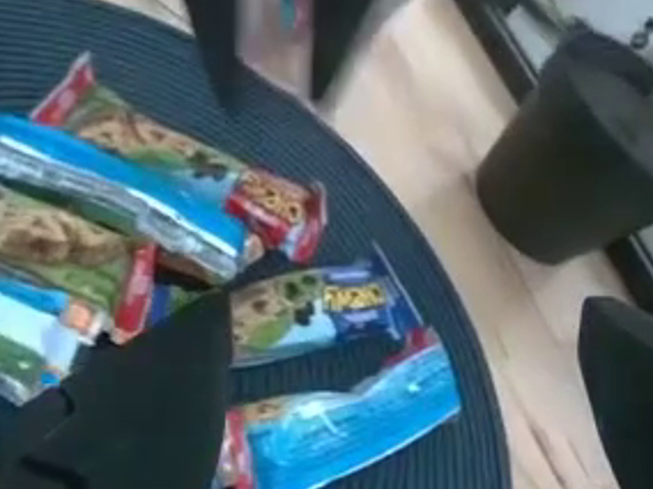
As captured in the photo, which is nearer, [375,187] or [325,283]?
[325,283]

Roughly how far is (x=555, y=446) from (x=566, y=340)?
0.071m

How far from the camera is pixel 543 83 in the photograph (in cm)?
40.2

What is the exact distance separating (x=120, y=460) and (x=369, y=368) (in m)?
0.269

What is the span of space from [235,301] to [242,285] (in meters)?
0.016

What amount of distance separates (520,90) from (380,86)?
0.444 feet

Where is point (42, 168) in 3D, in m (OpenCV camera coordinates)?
(-0.104, -0.028, 0.274)

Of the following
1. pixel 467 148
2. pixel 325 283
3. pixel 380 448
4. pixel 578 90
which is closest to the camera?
pixel 380 448

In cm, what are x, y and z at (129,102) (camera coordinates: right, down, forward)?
(-9.0, -6.6, 34.2)

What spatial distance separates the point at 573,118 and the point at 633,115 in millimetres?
62

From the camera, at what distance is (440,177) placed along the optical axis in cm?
44.3

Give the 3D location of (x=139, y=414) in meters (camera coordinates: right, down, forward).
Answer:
(-0.017, 0.016, 0.071)

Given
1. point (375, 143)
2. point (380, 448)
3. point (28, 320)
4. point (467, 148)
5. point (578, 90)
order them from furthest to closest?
point (467, 148) → point (375, 143) → point (578, 90) → point (380, 448) → point (28, 320)

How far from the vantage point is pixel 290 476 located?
26.8 centimetres

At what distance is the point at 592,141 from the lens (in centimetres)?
37.3

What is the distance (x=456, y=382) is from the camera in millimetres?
357

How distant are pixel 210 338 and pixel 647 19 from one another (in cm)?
396.9

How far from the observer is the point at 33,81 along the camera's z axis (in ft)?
1.048

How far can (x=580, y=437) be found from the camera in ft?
1.257

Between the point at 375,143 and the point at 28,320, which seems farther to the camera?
the point at 375,143

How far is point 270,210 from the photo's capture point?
1.065ft

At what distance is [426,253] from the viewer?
0.394m

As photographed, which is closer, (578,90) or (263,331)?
(263,331)
